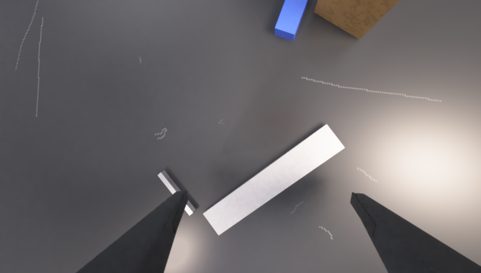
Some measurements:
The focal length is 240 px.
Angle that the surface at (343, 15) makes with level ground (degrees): 90
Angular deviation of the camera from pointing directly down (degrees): 9
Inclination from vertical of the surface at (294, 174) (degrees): 90
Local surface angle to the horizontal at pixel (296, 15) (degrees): 0
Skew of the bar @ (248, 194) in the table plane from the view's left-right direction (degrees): 37
